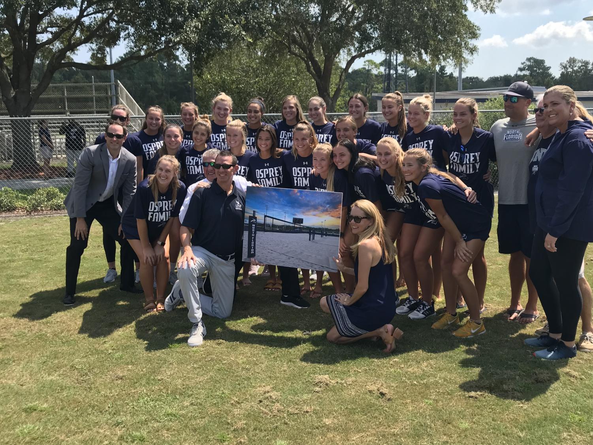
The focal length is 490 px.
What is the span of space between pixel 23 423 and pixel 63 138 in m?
15.1

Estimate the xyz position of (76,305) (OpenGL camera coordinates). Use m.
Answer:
(-2.58, -0.97, -5.70)

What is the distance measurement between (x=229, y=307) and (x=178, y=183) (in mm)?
1541

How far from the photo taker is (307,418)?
3338 millimetres

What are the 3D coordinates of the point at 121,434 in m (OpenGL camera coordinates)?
(-1.14, -1.38, -3.17)

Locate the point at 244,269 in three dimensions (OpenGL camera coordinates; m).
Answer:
(-0.72, -0.65, -6.78)

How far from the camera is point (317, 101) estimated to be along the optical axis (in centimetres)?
645

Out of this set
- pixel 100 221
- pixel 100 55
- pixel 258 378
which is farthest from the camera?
pixel 100 55

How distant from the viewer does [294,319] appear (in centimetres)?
528

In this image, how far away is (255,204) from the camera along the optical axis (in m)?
5.36

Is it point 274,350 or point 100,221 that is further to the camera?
point 100,221

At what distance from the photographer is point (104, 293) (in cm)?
618

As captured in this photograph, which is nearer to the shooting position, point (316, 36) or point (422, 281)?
point (422, 281)

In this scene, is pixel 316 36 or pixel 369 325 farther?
pixel 316 36

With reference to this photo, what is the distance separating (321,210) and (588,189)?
7.90 feet

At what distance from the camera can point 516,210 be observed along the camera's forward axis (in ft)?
16.4

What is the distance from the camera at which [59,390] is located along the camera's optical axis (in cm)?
375

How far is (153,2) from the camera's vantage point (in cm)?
1677

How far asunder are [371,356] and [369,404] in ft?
2.71

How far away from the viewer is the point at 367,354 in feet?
14.3

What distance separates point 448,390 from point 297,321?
1.94 meters

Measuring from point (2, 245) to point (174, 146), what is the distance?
443 cm

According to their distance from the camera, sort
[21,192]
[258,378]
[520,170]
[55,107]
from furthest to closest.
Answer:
[55,107] > [21,192] > [520,170] > [258,378]
